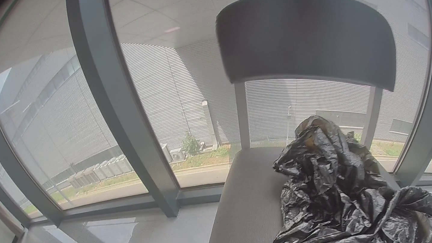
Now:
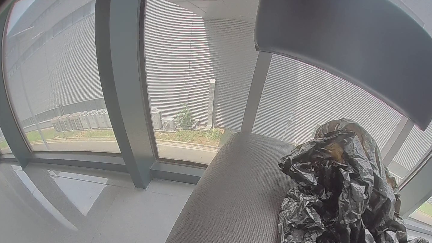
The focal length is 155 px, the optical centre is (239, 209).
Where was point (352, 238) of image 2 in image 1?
[333, 202]
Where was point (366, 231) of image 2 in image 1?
[341, 194]
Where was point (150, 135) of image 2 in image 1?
[167, 169]
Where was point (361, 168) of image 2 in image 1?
[325, 152]
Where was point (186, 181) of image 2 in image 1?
[210, 201]
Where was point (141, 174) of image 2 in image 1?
[170, 205]
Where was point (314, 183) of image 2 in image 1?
[297, 173]
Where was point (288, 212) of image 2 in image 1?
[285, 198]
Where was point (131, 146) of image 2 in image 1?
[156, 183]
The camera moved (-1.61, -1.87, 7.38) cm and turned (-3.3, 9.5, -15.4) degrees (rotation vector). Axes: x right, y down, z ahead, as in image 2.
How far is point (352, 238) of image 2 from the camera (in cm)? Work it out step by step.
Same point in image 1: (333, 202)
Lens distortion: too large to triangulate
Estimated depth ≈ 11.8 cm
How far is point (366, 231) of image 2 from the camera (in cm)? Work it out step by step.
Same point in image 1: (341, 194)
Lens distortion: too large to triangulate
Estimated depth ≈ 11.5 cm
